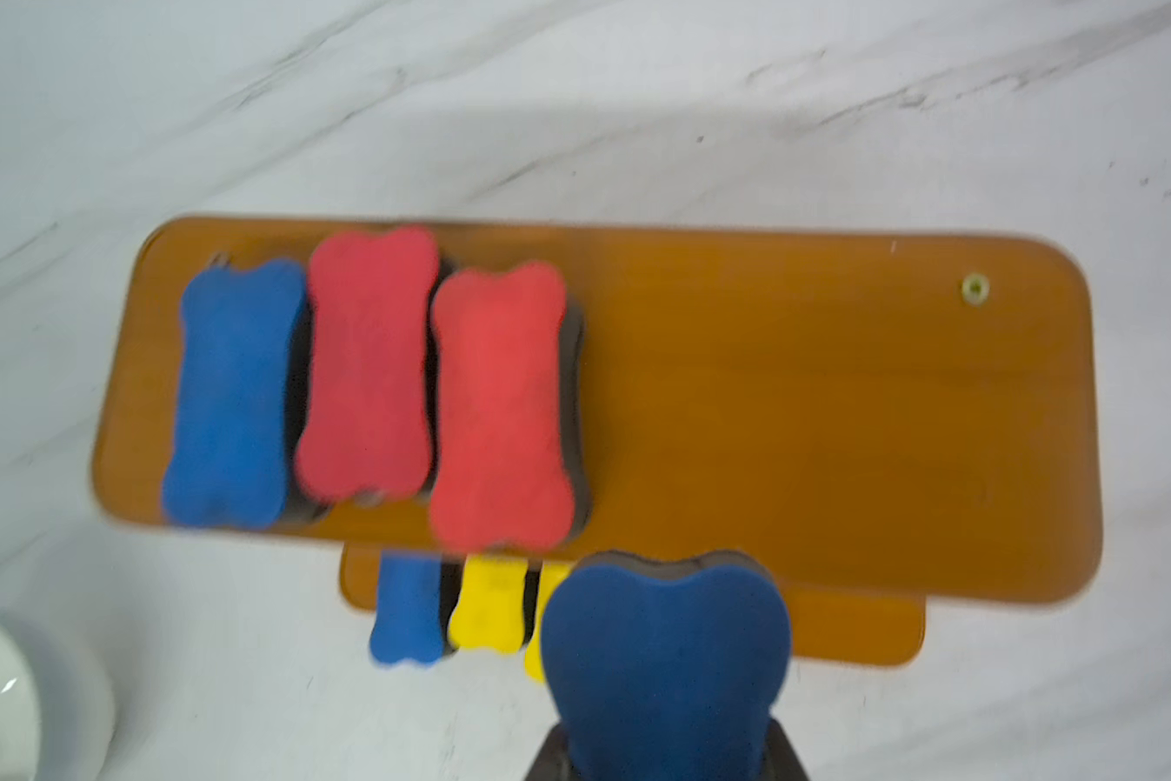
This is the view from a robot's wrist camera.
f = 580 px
Prompt: width of the red eraser at pixel x=367, y=442? (in millimeters)
Response: ~32 millimetres

Prompt: Tell me how long the red eraser at pixel x=367, y=442 is, end to end. (in millimeters)
Response: ~67 millimetres

Prompt: The blue eraser at pixel x=228, y=481 — depth? (in millimeters)
Response: ~156 millimetres

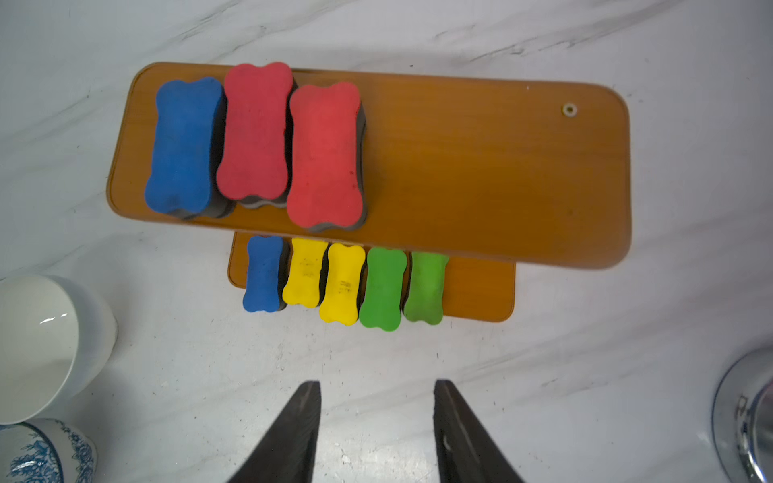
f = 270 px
Prompt: The red eraser at pixel x=326, y=200 — depth? (in millimeters)
Response: ~134 millimetres

